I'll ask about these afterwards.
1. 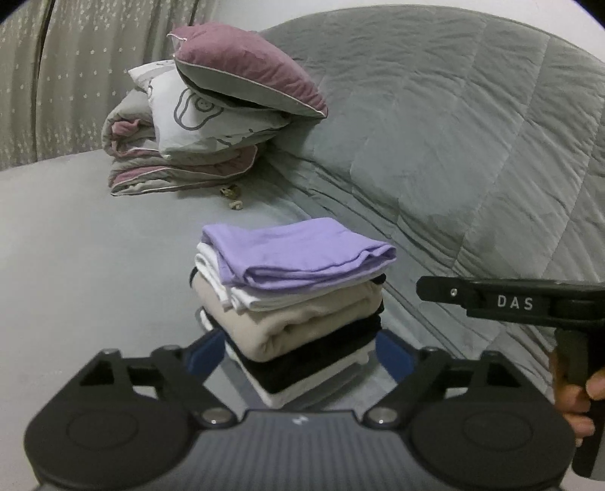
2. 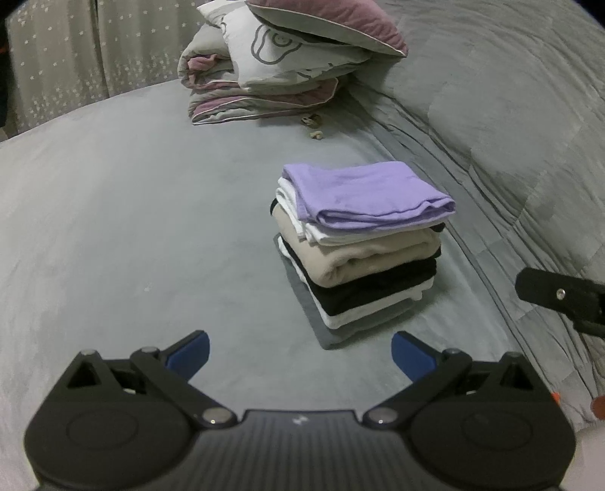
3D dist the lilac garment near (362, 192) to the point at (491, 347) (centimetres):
30.0
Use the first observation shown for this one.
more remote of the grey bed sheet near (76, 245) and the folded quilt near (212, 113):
folded quilt
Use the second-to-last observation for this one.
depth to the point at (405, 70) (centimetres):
46.4
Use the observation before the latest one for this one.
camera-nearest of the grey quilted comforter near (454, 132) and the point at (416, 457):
point at (416, 457)
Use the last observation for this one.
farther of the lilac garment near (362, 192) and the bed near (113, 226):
bed
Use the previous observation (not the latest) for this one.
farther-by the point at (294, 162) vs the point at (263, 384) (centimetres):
47.4
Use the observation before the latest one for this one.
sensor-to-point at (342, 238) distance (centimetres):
31.2
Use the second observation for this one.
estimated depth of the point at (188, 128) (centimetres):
68.2
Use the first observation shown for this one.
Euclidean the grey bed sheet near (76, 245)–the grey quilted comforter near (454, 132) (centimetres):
72.9
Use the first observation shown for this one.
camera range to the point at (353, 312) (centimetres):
28.9
